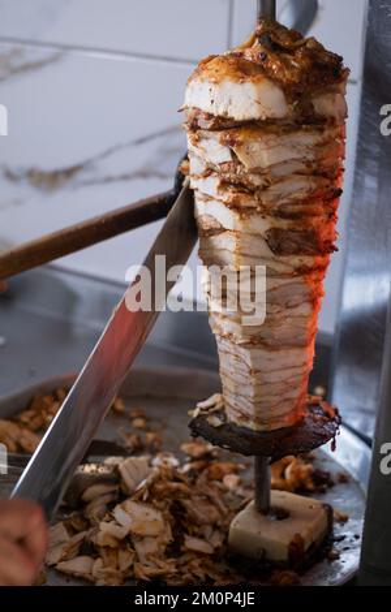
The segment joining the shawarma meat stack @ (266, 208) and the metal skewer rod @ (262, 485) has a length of 44 cm.
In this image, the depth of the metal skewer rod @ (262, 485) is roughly 209 cm.
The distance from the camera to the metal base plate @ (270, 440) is 193 cm.
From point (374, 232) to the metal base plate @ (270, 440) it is 51 cm.
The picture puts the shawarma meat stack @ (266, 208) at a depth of 182 cm.
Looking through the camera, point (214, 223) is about 187 cm away.
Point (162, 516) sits 216 cm from the camera.
